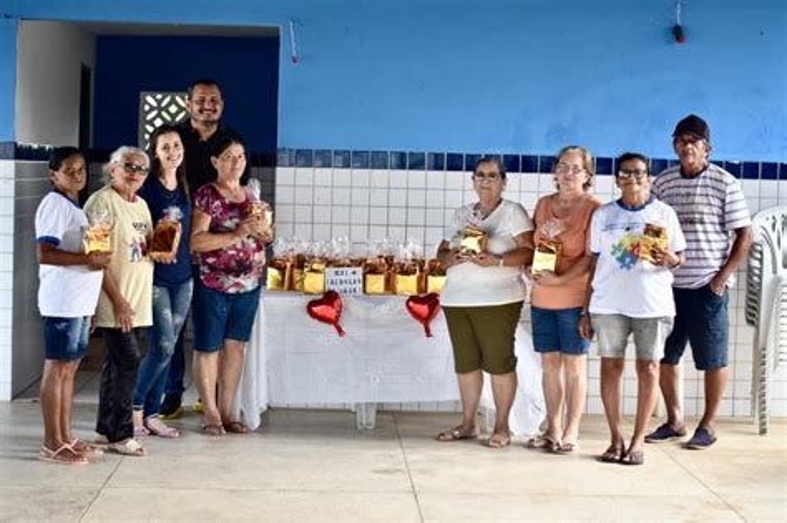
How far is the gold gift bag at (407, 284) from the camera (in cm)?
653.9
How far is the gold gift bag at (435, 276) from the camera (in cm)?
654.3
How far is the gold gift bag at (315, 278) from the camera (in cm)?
649.6
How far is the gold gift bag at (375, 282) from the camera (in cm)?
654.3
